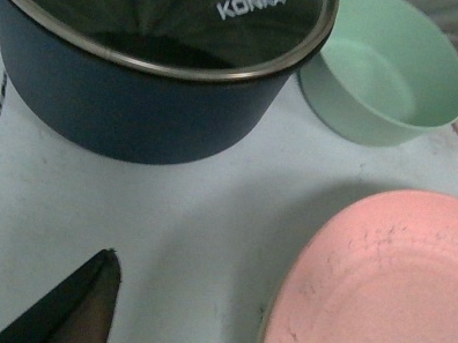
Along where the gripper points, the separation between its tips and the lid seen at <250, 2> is 0.129 metres.
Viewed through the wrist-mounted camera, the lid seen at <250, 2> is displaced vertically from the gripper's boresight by 0.027 metres up.
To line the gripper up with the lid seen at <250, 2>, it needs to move 0.009 metres left.
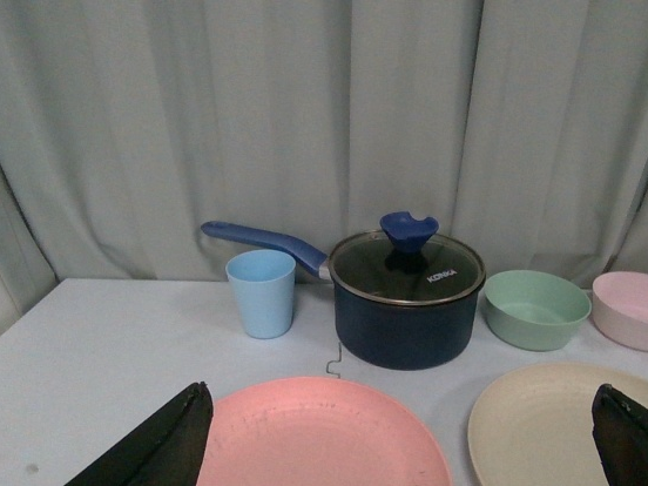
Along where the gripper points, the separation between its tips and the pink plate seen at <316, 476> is 0.176 metres.
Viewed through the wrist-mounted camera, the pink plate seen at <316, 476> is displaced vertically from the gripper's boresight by 0.253 metres down.
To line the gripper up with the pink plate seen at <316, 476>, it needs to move 0.035 metres left.
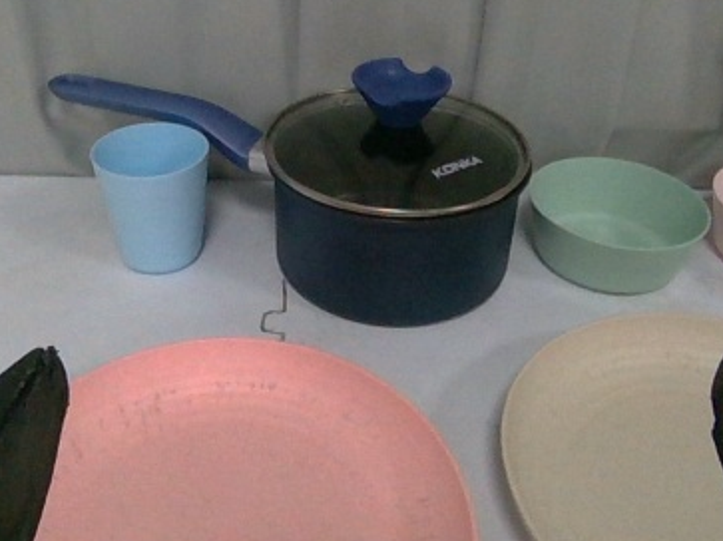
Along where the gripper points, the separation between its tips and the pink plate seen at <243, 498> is 0.179 metres.
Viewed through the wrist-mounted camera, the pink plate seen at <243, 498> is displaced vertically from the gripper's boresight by 0.251 metres down.
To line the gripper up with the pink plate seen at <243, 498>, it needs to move 0.036 metres left.
